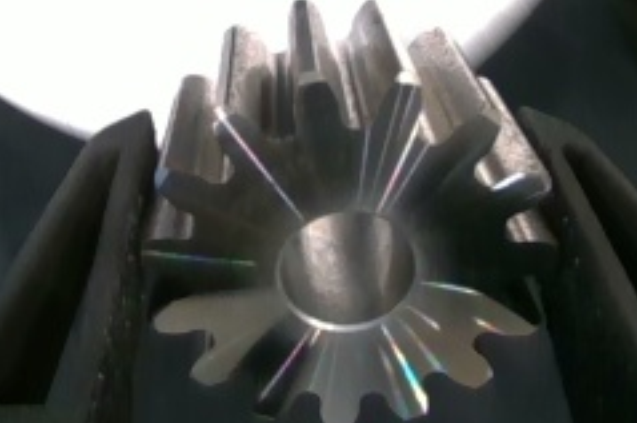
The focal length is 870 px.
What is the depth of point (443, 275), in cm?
10.2
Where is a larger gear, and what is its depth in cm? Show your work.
Pixel: (350, 232)
Edge pixels: (157, 177), (551, 256)
Size in pixels = sqrt((551 - 157)^2 + (256 - 177)^2) = 402 px
Physical size ≈ 4.6 cm
Distance from the camera = focal length * physical size / size in pixels = 870 * 4.6 / 402 = 10.0 cm
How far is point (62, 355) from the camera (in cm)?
8.5
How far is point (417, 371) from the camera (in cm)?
10.6
